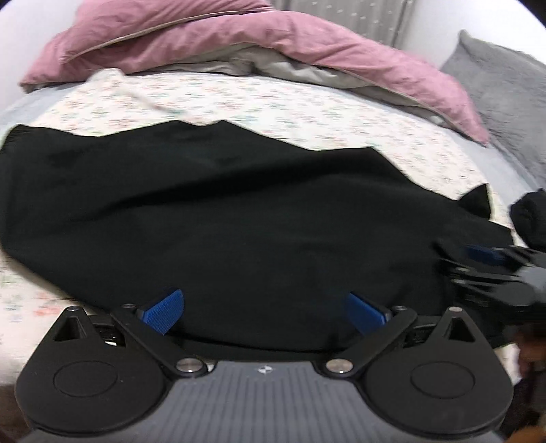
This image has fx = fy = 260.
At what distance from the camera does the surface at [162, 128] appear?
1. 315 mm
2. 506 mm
1. 315 mm
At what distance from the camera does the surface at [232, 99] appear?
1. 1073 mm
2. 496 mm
2. 496 mm
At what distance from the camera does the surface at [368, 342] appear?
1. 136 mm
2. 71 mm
2. 71 mm
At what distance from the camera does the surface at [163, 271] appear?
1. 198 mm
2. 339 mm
1. 198 mm
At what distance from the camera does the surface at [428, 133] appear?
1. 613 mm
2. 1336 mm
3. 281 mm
1. 613 mm
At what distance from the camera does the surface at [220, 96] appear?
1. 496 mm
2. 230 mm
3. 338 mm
1. 496 mm
